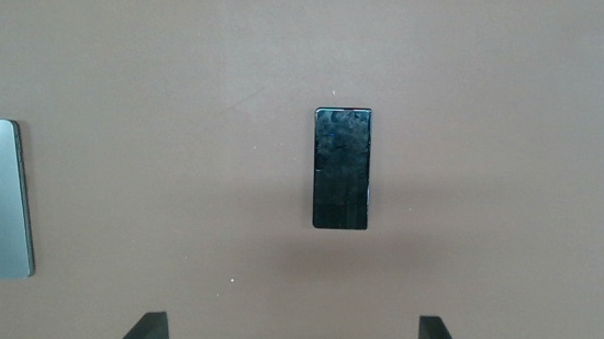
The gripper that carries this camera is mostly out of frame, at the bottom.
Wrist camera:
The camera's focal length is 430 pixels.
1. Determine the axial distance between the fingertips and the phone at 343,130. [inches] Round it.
The phone at 343,130: 15 inches.
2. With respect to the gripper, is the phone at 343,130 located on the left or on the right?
I'd say right.
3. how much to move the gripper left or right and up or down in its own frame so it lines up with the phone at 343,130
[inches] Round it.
The gripper should go 1 inch right and 3 inches up.
